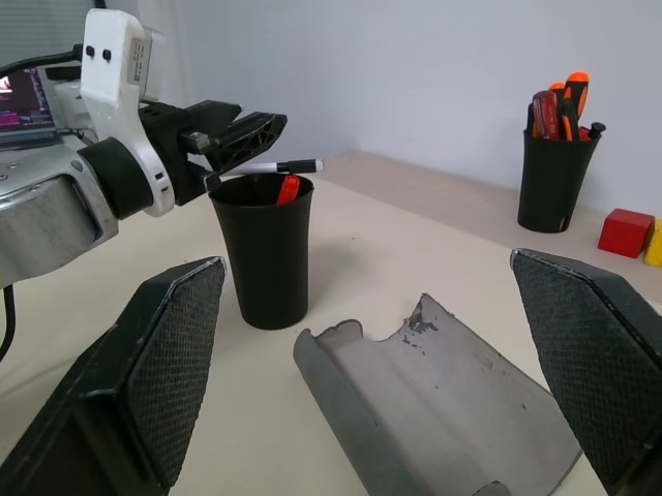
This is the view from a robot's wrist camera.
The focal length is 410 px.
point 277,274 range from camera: 30.2 centimetres
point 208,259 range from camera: 9.6 centimetres
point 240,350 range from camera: 30.6 centimetres
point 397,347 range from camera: 29.9 centimetres
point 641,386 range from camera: 6.0 centimetres
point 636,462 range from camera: 6.1 centimetres
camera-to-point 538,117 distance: 45.2 centimetres
